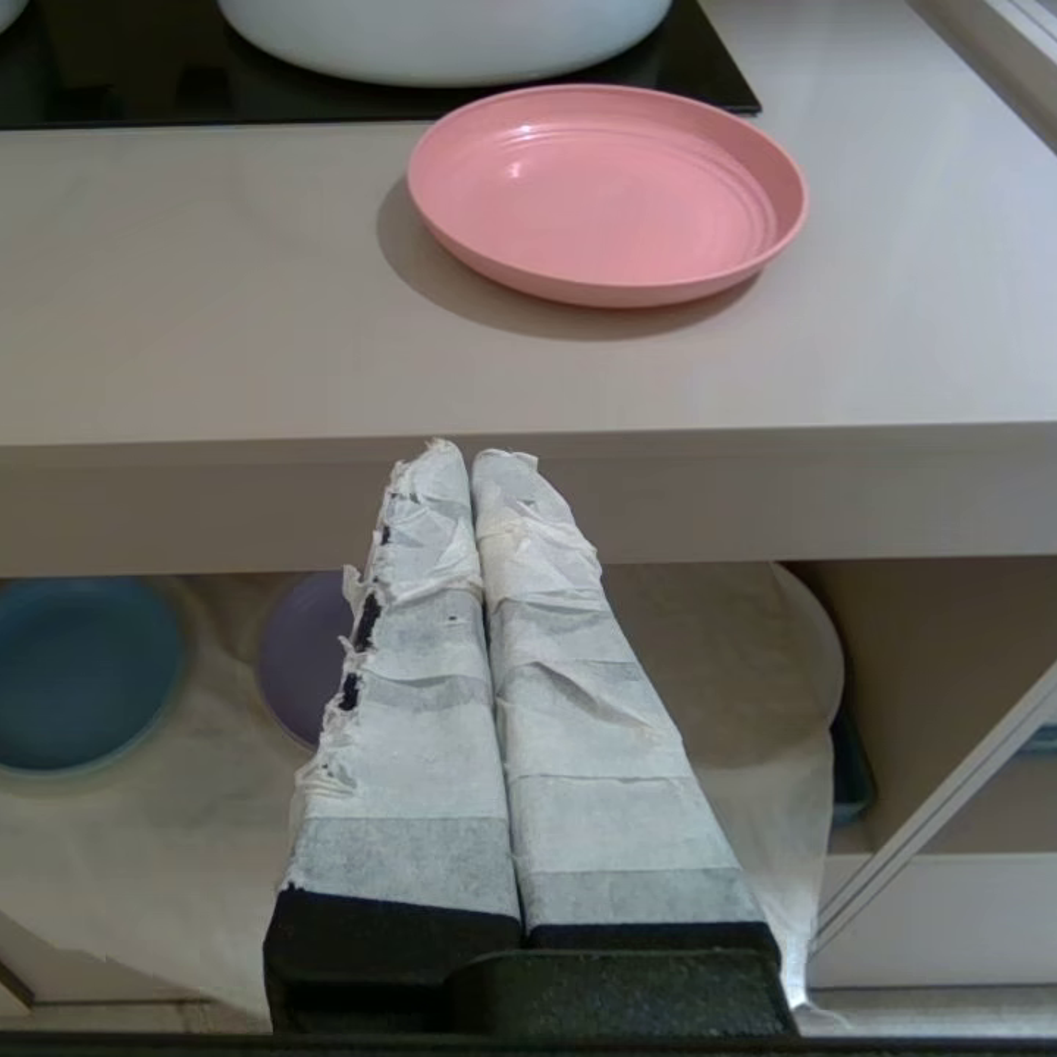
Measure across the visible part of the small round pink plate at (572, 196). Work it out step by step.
Actual span ~ 20.3 cm
Edges: (411, 196), (806, 196)
Span in pixels = 806 - 411 = 395 px
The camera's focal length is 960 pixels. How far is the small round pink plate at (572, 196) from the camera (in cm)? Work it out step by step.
Depth = focal length * actual span / span in pixels = 960 * 20.3 / 395 = 49.3 cm
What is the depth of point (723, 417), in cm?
40.4
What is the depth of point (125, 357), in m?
0.434
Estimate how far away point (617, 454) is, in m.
0.409
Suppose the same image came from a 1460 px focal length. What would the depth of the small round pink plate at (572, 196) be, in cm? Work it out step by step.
Depth = focal length * actual span / span in pixels = 1460 * 20.3 / 395 = 75.0 cm
